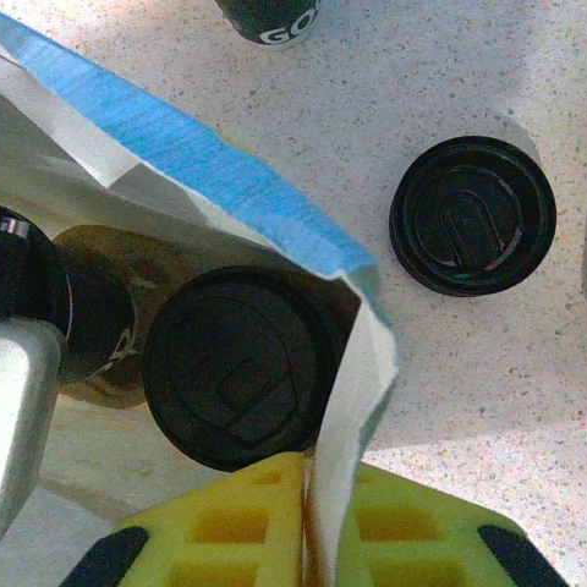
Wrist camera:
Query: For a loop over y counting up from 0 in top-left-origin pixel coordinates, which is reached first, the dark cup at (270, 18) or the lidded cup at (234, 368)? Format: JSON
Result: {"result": "the dark cup"}
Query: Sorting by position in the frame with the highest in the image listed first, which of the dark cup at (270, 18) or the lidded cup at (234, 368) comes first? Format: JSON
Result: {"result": "the dark cup"}
